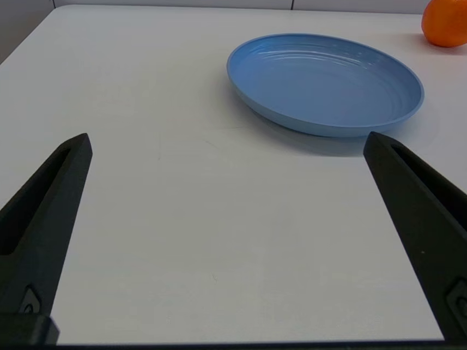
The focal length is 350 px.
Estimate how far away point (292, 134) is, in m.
0.334
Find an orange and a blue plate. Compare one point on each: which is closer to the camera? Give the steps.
Orange: pixel (456, 16), depth ≈ 44.9 cm
Blue plate: pixel (326, 84), depth ≈ 39.7 cm
Compare the depths: 39.7 < 44.9
Answer: blue plate
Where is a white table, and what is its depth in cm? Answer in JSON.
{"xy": [157, 219], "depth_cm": 25.5}
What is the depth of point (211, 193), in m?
0.275
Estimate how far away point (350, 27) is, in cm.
54.2
